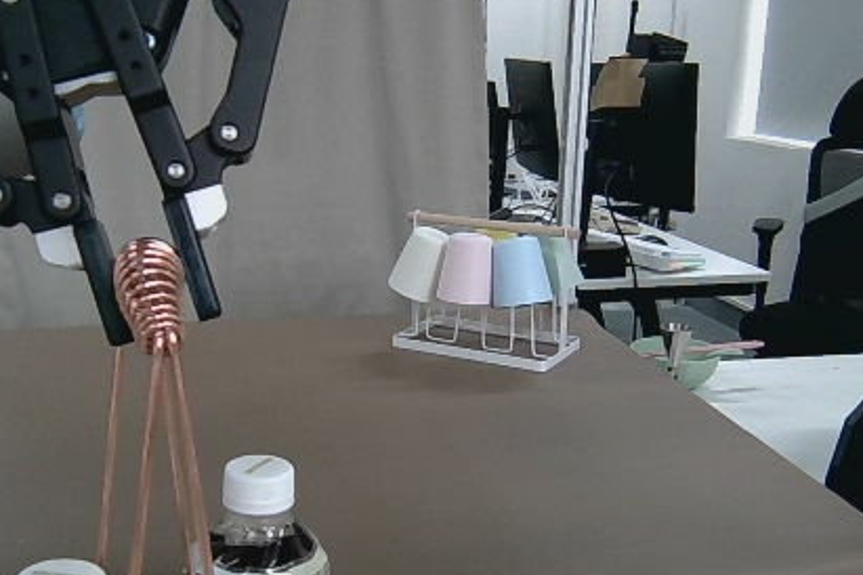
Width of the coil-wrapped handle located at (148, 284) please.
0.7 inches
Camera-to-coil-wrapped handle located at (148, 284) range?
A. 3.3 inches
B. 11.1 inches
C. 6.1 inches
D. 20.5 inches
B
